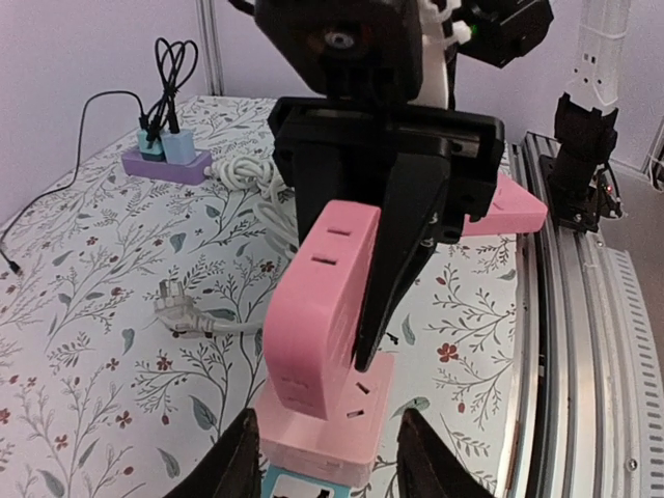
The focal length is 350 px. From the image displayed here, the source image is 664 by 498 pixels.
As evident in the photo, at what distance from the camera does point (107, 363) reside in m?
0.252

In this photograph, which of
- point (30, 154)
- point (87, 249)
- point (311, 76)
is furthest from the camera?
point (30, 154)

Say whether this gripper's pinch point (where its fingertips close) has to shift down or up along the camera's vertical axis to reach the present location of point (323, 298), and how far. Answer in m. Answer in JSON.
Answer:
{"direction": "up", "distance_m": 0.040}

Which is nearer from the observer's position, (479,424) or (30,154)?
(479,424)

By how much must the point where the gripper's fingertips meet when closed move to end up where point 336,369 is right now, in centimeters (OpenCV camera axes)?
(0.2, -1.7, 0.5)

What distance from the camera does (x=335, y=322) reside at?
0.085 m

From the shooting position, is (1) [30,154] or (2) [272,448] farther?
(1) [30,154]

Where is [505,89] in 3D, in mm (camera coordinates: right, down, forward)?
(343, -299, 582)

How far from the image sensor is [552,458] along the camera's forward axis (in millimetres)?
192

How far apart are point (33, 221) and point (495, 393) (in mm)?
617

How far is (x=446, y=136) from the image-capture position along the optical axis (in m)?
0.128

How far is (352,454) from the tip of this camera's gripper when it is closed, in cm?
5.2

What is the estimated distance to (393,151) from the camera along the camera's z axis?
12.5 cm

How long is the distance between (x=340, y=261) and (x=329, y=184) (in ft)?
0.143

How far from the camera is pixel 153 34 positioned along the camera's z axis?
58.8cm

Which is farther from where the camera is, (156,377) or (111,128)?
(111,128)

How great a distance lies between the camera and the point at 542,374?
25.5 centimetres

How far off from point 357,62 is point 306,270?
5.5 cm

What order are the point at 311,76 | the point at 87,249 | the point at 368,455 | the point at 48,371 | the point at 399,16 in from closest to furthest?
the point at 399,16 < the point at 311,76 < the point at 368,455 < the point at 48,371 < the point at 87,249

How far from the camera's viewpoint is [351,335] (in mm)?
110

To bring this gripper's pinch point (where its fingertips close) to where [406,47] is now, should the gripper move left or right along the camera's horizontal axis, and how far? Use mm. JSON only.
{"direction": "right", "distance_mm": 18}

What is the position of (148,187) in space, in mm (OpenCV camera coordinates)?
(-256, -81, 458)

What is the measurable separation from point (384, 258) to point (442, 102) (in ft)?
0.226

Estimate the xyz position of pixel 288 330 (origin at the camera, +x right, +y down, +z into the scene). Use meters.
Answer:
(-0.009, 0.021, 0.083)

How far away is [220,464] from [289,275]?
5.0cm

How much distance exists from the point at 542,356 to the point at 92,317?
422mm

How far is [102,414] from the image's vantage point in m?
0.217
